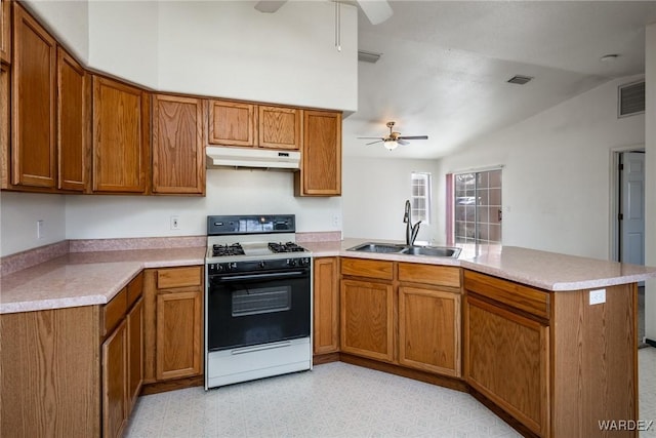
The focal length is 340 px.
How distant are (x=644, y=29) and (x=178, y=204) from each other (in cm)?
468

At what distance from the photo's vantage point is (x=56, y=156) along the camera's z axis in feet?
5.93

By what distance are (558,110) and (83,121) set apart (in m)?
6.27

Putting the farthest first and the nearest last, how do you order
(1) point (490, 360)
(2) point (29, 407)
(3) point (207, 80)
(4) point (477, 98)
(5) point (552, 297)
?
(4) point (477, 98) → (3) point (207, 80) → (1) point (490, 360) → (5) point (552, 297) → (2) point (29, 407)

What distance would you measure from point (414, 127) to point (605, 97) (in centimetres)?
271

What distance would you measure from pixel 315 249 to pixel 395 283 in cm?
70

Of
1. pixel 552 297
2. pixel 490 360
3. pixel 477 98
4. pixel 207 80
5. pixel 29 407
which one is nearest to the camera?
pixel 29 407

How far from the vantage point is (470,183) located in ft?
25.2

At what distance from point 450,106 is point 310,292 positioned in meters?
4.19

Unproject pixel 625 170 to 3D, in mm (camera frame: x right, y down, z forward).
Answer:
(4136, -669, 4770)

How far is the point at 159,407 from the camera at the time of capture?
7.14 ft

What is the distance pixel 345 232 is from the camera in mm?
8055

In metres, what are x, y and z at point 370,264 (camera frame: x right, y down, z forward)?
(0.33, 0.35, 2.63)

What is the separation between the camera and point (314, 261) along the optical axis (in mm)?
2691

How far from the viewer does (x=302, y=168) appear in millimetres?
2977

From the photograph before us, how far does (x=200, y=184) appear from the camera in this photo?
2.70 m

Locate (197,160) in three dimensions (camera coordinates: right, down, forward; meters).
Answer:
(-1.02, -0.46, 2.69)

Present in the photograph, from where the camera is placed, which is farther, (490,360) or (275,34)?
(275,34)

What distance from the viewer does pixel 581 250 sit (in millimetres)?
5148

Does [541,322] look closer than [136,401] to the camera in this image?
Yes

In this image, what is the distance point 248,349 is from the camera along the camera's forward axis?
2.45 m

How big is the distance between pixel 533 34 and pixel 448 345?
125 inches

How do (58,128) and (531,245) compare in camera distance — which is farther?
(531,245)
